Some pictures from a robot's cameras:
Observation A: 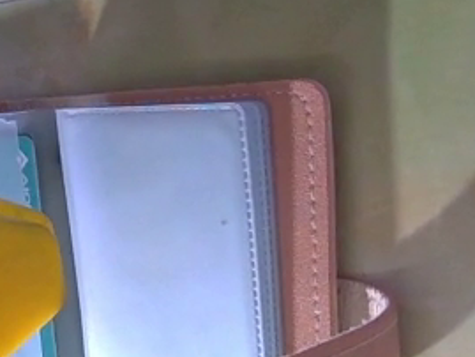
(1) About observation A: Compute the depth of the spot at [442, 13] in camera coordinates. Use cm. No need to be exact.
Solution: 13 centimeters or so.
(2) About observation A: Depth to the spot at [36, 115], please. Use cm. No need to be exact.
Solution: Looks like 18 centimeters.
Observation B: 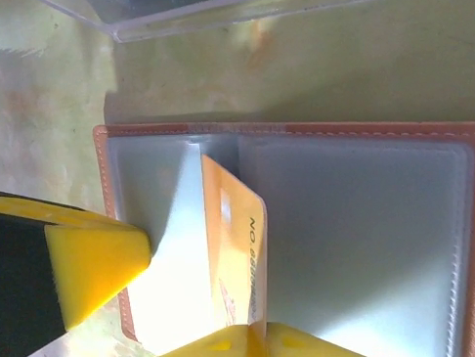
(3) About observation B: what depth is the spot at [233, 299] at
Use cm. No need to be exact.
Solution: Roughly 11 centimeters.
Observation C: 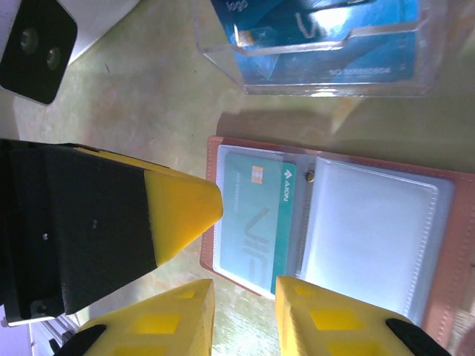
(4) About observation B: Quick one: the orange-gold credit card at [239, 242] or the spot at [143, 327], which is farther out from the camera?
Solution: The spot at [143, 327], by depth.
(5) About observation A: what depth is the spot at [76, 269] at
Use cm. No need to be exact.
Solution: 18 centimeters from the camera.
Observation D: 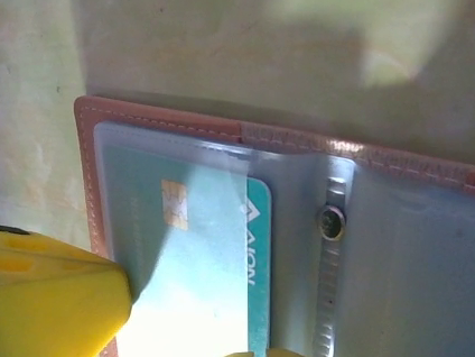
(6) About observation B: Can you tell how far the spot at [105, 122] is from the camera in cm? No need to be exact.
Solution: The depth is 17 centimeters.
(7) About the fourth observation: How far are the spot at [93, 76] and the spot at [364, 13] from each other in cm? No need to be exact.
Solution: Looks like 8 centimeters.
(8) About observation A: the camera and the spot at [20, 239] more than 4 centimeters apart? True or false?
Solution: True.
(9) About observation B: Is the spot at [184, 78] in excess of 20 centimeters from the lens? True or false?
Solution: False.
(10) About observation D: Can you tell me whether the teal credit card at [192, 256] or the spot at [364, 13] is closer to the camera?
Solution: The spot at [364, 13] is in front.
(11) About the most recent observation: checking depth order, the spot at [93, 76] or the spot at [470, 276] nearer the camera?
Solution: Pretty sure it's the spot at [470, 276].
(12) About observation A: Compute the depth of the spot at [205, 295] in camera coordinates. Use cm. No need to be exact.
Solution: 15 centimeters from the camera.
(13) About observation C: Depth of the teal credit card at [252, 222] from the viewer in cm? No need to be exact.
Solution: Looks like 19 centimeters.
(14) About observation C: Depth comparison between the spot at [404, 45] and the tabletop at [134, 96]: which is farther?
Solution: Looks like the tabletop at [134, 96].
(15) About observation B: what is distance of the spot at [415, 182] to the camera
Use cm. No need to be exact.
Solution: It's about 9 centimeters away.
